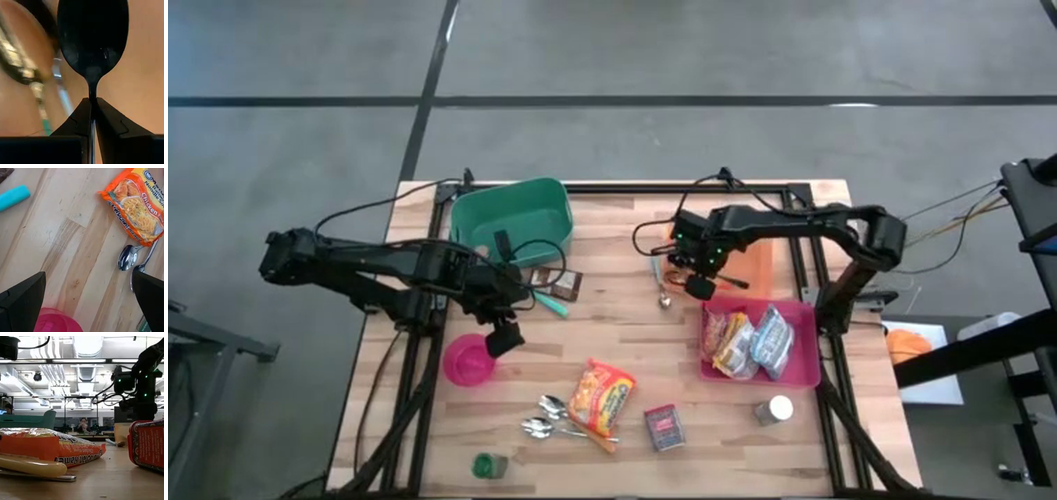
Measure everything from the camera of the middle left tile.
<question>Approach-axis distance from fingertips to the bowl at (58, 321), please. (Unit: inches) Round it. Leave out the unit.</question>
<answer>4</answer>
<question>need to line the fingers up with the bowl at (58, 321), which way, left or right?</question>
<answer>left</answer>
